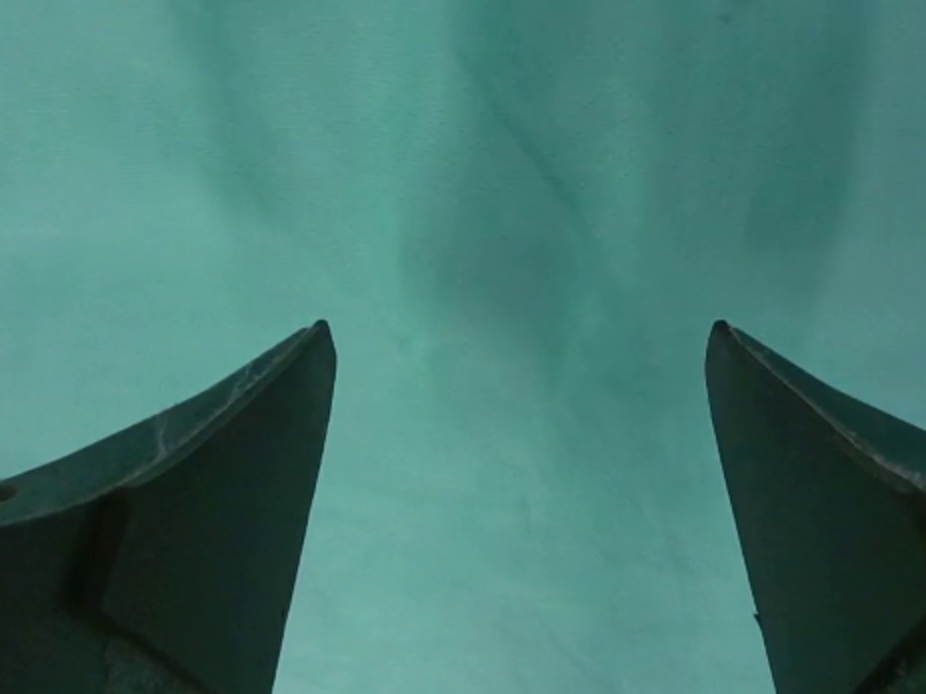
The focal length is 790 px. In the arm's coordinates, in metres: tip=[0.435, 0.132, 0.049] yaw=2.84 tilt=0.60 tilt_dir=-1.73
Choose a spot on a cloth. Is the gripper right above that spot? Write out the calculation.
Cloth: pixel (553, 119)
Going straight down, the gripper lands at: (533, 291)
Gap right in the picture: about 0.004 m
Gap up in the picture: about 0.040 m
Picture right, in the arm's axes = (cos(yaw), sin(yaw)) = (cos(2.84), sin(2.84)) = (-0.955, 0.297)
Picture up, in the arm's axes = (-sin(yaw), cos(yaw)) = (-0.297, -0.955)
Move = gap right * picture right + gap up * picture up = 0.004 * (-0.955, 0.297) + 0.040 * (-0.297, -0.955) = (-0.016, -0.037) m
Goal = tip + move = (0.435, 0.132) + (-0.016, -0.037) = (0.419, 0.095) m
Length of the move = sqrt((-0.016)^2 + (-0.037)^2) = 0.040 m
Lined up (within 0.02 m)? 0.040 >= 0.02, so no
